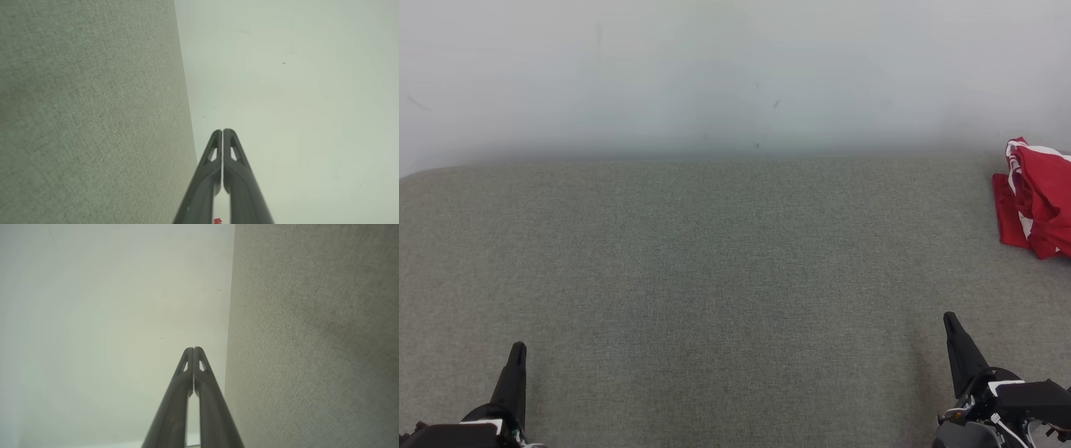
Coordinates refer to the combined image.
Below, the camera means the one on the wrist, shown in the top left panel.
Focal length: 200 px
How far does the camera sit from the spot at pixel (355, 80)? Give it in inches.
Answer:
Roughly 15.2 in.
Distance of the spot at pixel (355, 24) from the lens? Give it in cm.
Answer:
Roughly 35.7 cm.
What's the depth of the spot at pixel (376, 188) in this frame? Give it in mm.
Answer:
Roughly 449 mm.
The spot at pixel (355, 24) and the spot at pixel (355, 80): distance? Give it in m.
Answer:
Roughly 0.110 m.
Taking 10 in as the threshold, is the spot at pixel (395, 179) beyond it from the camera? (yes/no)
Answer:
Yes.
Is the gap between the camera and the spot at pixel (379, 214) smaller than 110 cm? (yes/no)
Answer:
Yes.
